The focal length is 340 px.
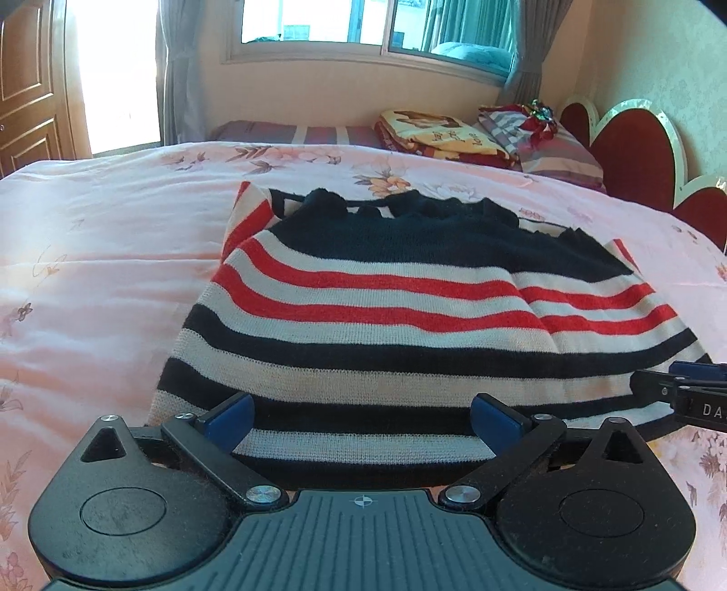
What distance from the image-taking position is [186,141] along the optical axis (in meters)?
1.456

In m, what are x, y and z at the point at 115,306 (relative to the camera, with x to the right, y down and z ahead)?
(-0.189, -0.006, 0.207)

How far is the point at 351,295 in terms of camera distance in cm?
21.7

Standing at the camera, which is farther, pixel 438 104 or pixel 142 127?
pixel 142 127

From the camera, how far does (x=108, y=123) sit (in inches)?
87.38

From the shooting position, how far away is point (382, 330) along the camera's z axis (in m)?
0.194

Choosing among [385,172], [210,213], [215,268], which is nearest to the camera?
[215,268]

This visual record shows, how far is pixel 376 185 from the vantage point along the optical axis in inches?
15.22

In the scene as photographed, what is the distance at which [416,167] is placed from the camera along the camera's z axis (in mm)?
440

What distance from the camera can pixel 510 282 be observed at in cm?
23.9

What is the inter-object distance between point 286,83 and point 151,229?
1.639 meters

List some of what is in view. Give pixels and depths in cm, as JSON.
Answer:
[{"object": "pink bedspread", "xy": [113, 272], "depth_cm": 23.1}, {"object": "folded sweater", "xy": [409, 318], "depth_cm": 20.4}, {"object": "red scalloped headboard", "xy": [636, 154], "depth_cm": 108.2}, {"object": "striped pillow", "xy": [554, 150], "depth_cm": 113.8}]

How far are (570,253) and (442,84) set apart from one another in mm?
1746

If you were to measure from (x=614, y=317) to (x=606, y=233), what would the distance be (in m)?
0.255

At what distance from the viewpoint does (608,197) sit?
534mm

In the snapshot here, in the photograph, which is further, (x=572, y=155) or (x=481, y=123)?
(x=481, y=123)

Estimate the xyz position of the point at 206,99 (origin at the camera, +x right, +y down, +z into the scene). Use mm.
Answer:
(-864, -1166, 1426)

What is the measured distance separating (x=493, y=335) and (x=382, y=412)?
8.6 cm
